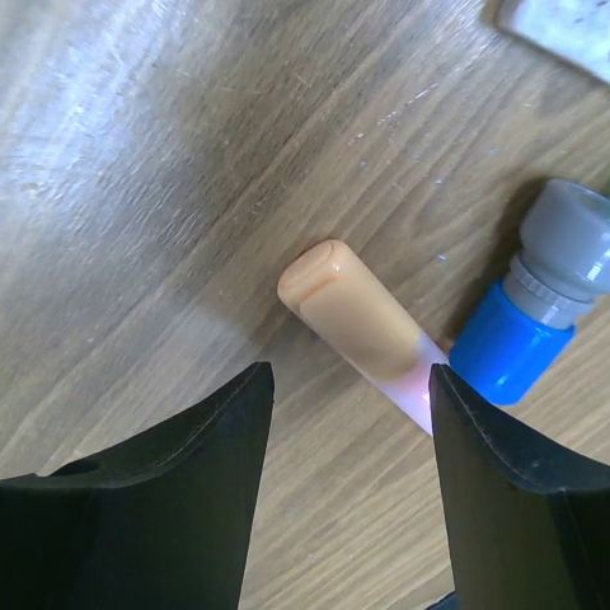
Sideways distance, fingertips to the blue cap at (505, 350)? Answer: right: 4.5 centimetres
